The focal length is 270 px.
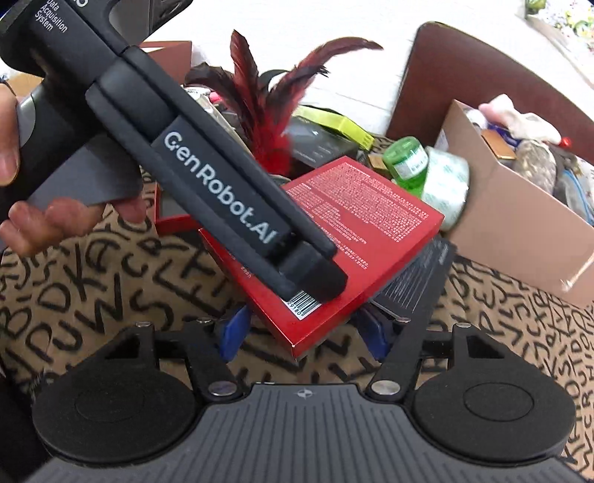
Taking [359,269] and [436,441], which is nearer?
[436,441]

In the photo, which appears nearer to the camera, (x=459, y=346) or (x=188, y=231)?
(x=459, y=346)

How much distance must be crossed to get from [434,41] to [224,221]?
493 millimetres

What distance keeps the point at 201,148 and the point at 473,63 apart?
503 mm

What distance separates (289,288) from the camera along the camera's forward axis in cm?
10.0

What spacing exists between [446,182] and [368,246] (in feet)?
0.507

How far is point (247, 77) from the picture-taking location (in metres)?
0.217

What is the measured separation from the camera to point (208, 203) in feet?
0.258

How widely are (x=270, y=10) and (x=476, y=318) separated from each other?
603 millimetres

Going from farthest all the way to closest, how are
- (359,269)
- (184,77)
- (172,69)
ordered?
(184,77) → (172,69) → (359,269)

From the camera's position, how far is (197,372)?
0.204ft

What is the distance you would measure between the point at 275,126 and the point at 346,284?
0.190 meters

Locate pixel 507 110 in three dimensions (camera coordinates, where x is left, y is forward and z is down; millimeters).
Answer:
(-268, 263, -172)

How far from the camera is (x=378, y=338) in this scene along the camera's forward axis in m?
0.100

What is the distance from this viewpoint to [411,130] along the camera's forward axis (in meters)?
0.468

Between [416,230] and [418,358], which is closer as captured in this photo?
[418,358]

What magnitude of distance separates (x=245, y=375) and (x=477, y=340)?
0.459 feet

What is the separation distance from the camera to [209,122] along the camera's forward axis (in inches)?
2.77

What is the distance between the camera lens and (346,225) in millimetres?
166

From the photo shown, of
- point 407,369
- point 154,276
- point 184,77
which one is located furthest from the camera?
point 184,77

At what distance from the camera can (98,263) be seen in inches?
7.43

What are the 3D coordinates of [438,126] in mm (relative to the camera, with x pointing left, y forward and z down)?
(-248, 443, -214)

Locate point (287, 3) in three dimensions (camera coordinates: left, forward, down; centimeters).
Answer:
(3.3, 38.5, -45.5)
